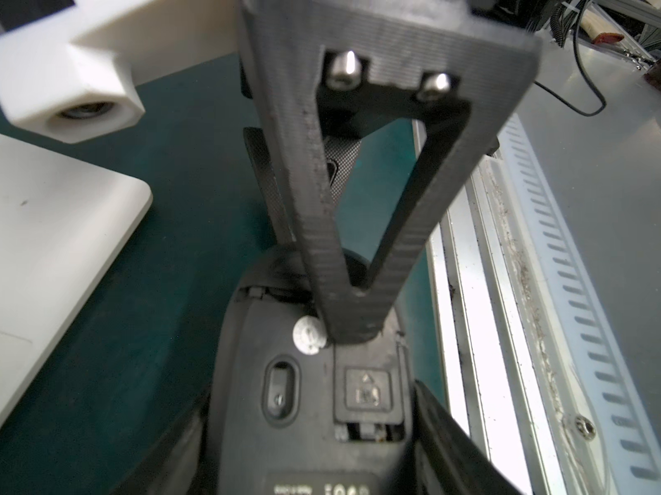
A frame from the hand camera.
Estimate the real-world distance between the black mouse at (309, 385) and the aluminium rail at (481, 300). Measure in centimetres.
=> I'd say 15.3 cm.
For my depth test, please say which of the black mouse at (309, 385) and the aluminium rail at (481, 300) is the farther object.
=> The aluminium rail is the farther one.
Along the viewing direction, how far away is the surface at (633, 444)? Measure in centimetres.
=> 16.4 cm.
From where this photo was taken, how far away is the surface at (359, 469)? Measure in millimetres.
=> Close to 68 mm.
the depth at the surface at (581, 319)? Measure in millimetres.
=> The depth is 203 mm.
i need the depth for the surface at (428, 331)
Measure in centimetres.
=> 16.5 cm.
